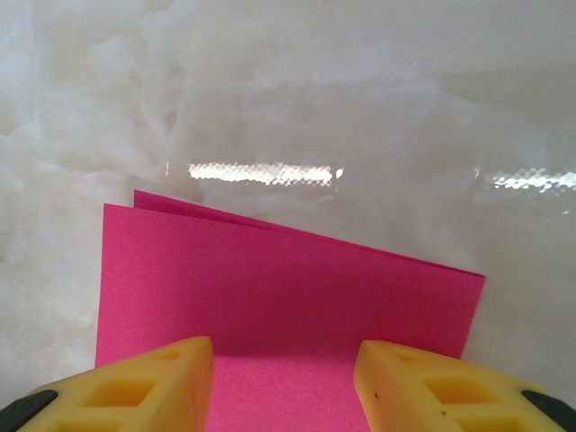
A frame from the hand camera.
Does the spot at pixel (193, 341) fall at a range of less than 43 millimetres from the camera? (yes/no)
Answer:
No
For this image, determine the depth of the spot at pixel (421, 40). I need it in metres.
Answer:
0.073 metres
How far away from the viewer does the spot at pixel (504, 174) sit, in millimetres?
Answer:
74 millimetres
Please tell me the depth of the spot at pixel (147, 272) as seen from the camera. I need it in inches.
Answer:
4.1 inches
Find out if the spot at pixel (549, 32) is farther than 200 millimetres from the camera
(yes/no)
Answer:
No
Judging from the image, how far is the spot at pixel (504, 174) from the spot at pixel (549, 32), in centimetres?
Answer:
2.7 centimetres
